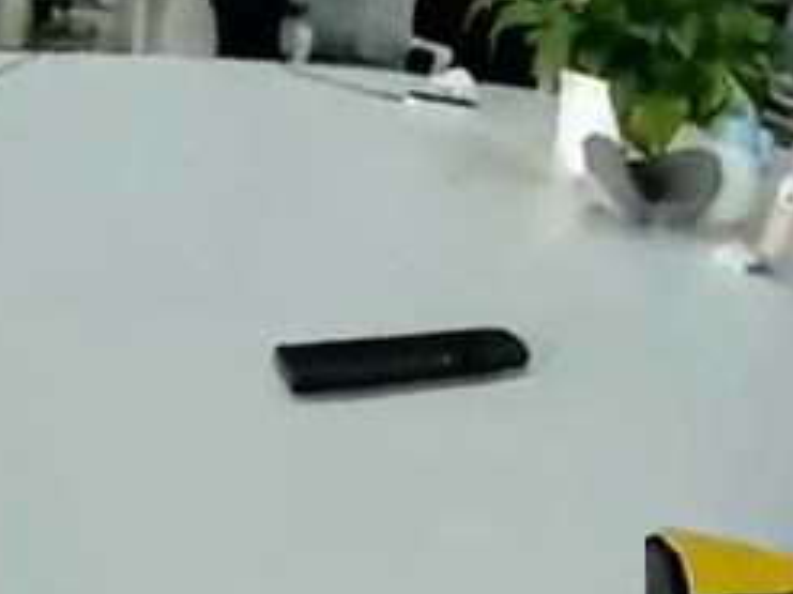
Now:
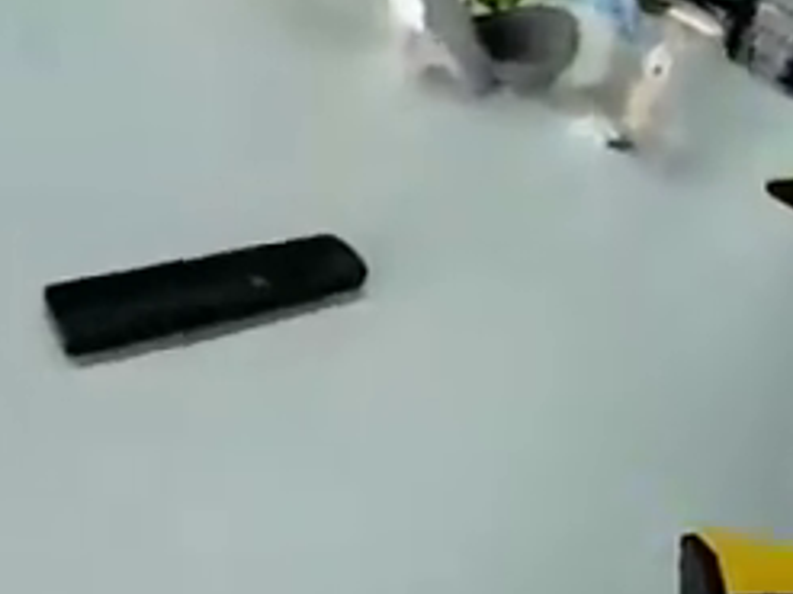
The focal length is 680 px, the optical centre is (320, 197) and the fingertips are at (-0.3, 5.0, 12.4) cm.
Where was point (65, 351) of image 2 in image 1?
[292, 391]
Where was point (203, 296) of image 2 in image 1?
[397, 364]
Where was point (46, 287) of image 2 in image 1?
[276, 347]
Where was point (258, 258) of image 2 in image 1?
[442, 341]
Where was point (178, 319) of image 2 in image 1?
[379, 376]
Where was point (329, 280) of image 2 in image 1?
[498, 359]
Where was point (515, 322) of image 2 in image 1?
[654, 400]
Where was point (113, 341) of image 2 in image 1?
[333, 386]
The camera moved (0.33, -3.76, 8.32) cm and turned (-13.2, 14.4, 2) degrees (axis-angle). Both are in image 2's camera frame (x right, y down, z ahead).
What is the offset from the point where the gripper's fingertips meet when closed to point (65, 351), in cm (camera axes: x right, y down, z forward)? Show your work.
Same point in image 1: (292, 391)
Lens distortion: large, but it has little effect on this depth
With the camera's turn undone = (292, 391) rotated by (13.2, -14.4, -2) degrees = (123, 237)
Disparity in y = 237 - 351 = -114 px
Pixels from centre = 237 - 197 = 40 px
Depth = (focal length * move down - pixels from centre * move ahead) / disparity = (680 * (-3.76) - 40 * 8.32) / (-114) = (-2556.8 - 332.8) / (-114) = -2889.6 / (-114) = 25.3 cm
Right of the camera: about -10.2 cm
Down from the camera: about 6.1 cm
From the fingertips = (right, down, depth) - fingertips = (-10.2, 6.1, 25.3) - (-0.3, 5.0, 12.4) = (-9.9, 1.1, 12.9) cm
Is that point where the fingertips would close? no
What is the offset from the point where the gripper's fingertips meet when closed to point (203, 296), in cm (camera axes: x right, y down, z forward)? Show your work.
Same point in image 1: (397, 364)
Lens distortion: small
With the camera's turn undone = (397, 364) rotated by (13.2, -14.4, -2) degrees = (228, 204)
Disparity in y = 204 - 296 = -92 px
Pixels from centre = 204 - 197 = 7 px
Depth = (focal length * move down - pixels from centre * move ahead) / disparity = (680 * (-3.76) - 7 * 8.32) / (-92) = (-2556.8 - 58.24) / (-92) = -2615.04 / (-92) = 28.4 cm
Right of the camera = (x - centre x) * depth / focal length = (203 - 320) * 28.4 / 680 = -4.9 cm
Down from the camera = (y - centre y) * depth / focal length = (296 - 197) * 28.4 / 680 = 4.1 cm
From the fingertips = (right, down, depth) - fingertips = (-4.9, 4.1, 28.4) - (-0.3, 5.0, 12.4) = (-4.6, -0.9, 16.0) cm
Is that point where the fingertips would close? no
